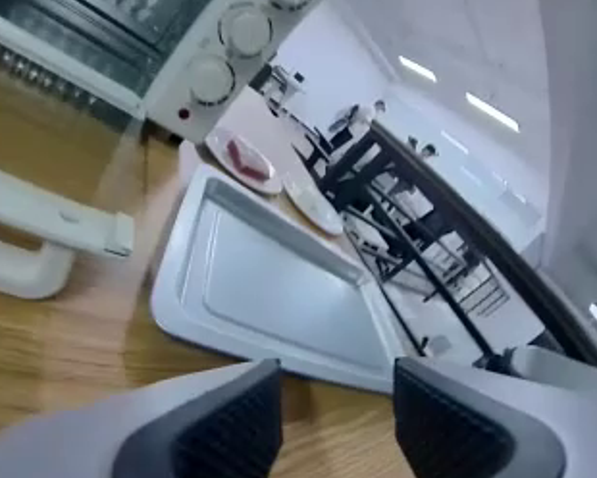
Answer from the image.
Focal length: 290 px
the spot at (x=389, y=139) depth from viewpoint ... 43.9 inches
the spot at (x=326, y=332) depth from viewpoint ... 12.0 inches
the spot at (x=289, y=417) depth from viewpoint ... 7.7 inches
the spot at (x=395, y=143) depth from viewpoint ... 42.9 inches
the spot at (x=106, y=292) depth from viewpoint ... 6.6 inches
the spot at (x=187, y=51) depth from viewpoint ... 10.0 inches
